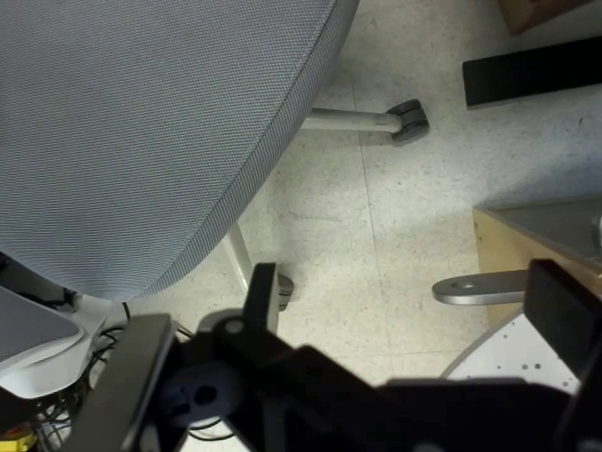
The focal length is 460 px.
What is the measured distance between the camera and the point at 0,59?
16.23 inches

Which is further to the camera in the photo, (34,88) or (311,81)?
(34,88)

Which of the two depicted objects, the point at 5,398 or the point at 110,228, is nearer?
the point at 110,228

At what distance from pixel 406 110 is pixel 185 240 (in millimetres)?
486

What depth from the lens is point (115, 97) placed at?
0.385 meters

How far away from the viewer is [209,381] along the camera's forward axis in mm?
113

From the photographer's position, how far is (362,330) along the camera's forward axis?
84.7cm

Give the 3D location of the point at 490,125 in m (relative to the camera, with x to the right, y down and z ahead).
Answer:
(0.318, -0.168, 0.755)

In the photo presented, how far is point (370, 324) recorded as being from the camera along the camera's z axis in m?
0.843

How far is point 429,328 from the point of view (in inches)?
32.07

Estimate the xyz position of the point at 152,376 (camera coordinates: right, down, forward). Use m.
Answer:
(-0.030, 0.030, 0.095)

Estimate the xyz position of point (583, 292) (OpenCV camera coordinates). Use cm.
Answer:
(8.2, 1.9, 13.0)

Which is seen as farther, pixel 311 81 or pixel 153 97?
pixel 153 97

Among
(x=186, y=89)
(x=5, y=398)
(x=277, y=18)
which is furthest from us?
(x=5, y=398)

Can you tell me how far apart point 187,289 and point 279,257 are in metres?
0.205

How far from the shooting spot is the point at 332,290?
0.855 m

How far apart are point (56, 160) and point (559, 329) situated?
1.364 feet

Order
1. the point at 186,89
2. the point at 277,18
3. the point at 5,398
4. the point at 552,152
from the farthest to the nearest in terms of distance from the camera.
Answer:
the point at 5,398 → the point at 552,152 → the point at 186,89 → the point at 277,18

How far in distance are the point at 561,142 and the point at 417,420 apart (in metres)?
0.789

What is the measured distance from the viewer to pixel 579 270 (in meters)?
0.266

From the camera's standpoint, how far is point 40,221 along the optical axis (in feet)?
1.438

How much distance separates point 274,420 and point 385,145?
2.451 feet

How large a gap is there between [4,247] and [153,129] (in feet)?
0.693
